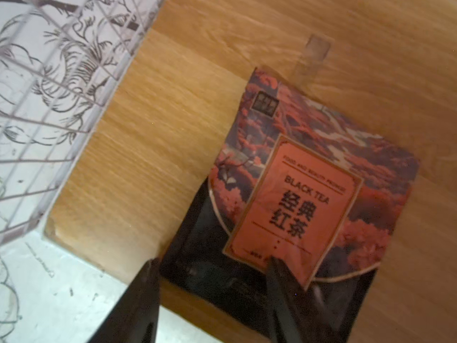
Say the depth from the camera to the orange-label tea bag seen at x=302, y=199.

About 97 mm.

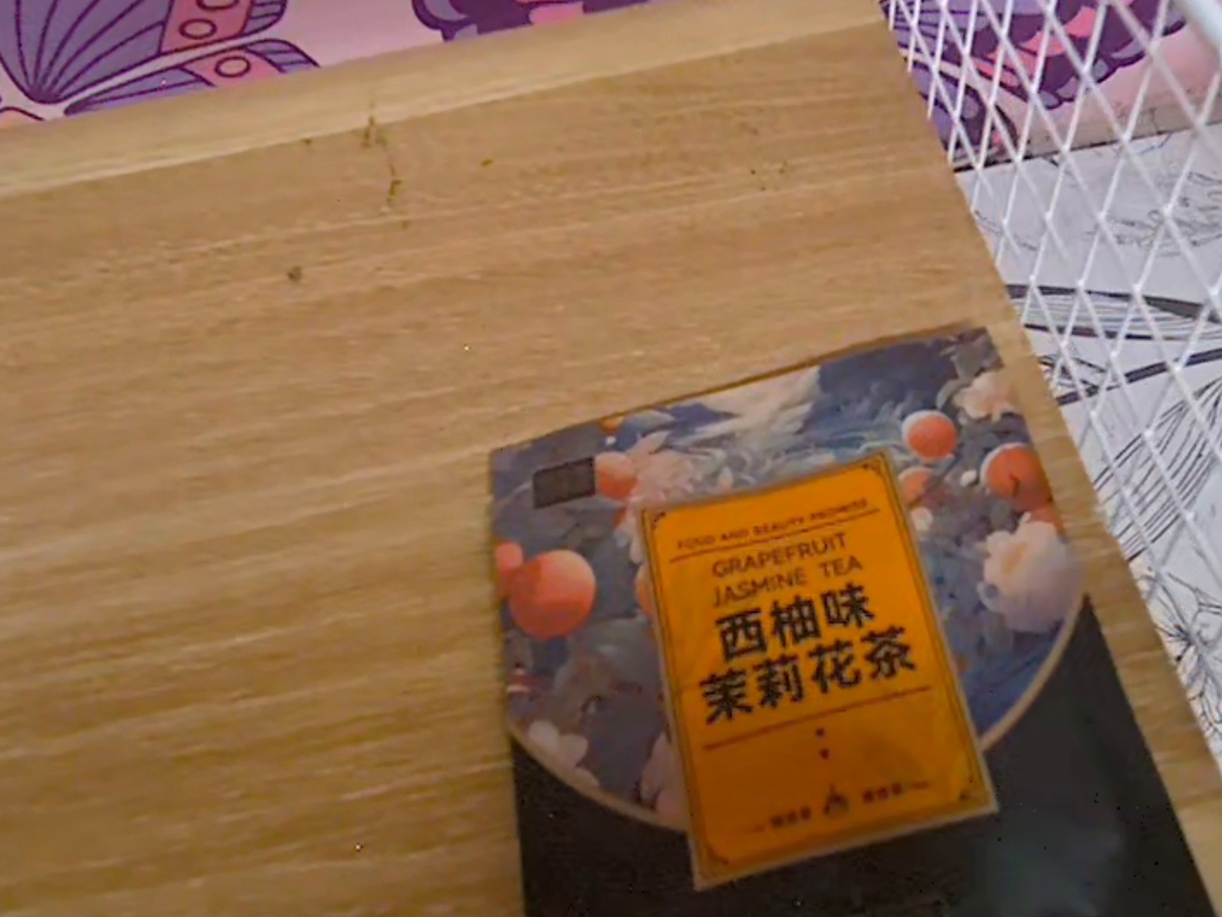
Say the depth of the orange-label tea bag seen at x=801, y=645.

About 156 mm.

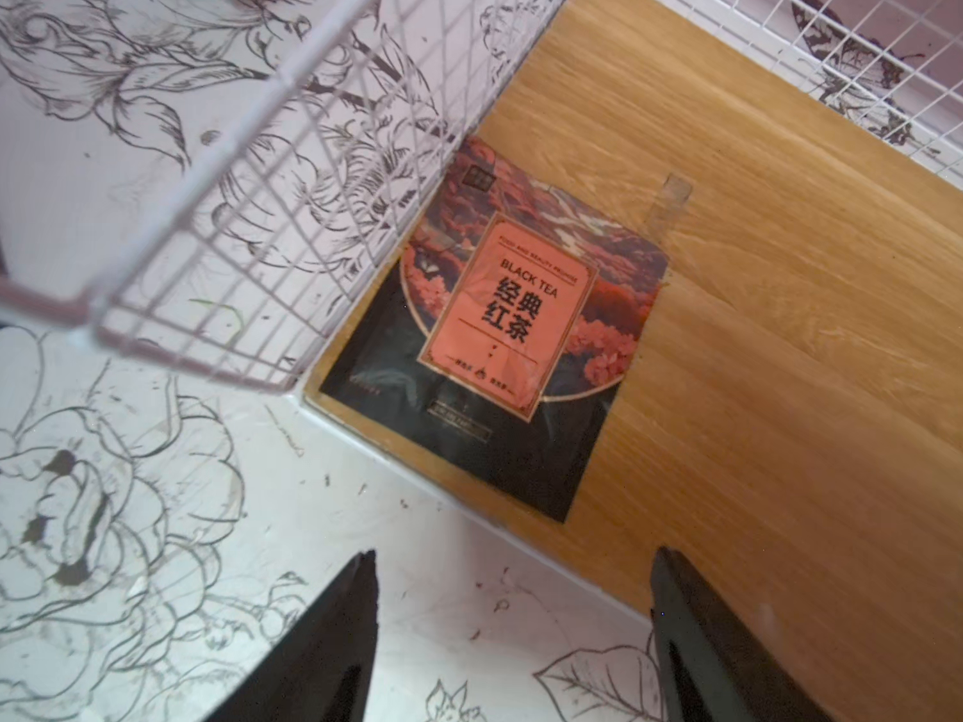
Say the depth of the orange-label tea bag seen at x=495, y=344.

About 130 mm.

